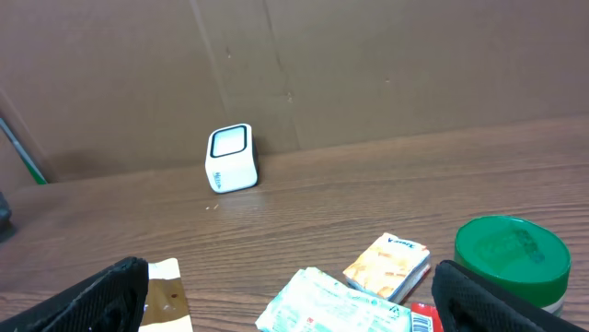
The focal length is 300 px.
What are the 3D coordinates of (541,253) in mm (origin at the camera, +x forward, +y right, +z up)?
(194, 164, -58)

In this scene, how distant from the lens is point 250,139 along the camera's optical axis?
1.857 ft

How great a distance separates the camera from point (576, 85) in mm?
490

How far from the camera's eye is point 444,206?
1.254 feet

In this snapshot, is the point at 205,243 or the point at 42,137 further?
the point at 42,137

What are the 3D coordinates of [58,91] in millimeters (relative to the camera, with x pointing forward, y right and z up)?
(740, -585, 182)

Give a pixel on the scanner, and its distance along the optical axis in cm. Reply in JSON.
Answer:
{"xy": [231, 158], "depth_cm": 54.0}

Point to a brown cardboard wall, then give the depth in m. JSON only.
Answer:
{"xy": [369, 64], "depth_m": 0.545}

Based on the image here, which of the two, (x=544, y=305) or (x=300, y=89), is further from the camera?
(x=300, y=89)

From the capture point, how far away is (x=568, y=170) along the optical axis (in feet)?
1.27

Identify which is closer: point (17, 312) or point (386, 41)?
point (17, 312)

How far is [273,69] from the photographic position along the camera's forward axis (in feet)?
1.94

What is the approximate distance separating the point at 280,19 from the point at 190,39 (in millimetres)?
193

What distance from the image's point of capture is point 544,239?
202 millimetres

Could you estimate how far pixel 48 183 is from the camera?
35.94 inches

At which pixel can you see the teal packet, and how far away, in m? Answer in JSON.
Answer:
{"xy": [336, 305], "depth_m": 0.262}

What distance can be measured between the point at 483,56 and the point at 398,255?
404 millimetres

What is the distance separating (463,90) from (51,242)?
2.623ft

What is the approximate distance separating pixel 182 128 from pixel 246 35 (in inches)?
10.66

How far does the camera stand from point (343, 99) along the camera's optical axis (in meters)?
0.59
